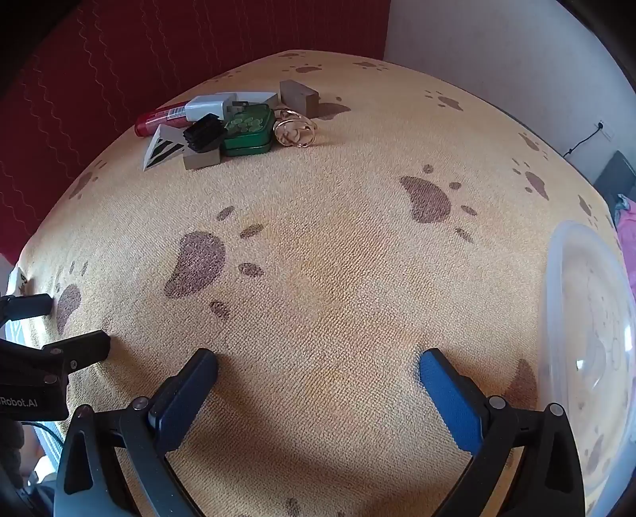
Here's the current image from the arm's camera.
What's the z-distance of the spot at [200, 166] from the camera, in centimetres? Roughly 16.2 centimetres from the viewpoint.
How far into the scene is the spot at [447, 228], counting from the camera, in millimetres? The depth is 142 millimetres.
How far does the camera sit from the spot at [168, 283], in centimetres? Close to 12.5 centimetres.
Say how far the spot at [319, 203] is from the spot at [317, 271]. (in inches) They're about 1.9 inches apart.
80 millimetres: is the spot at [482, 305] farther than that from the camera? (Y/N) Y.
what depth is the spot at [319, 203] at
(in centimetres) It's roughly 14.8 centimetres from the lens.
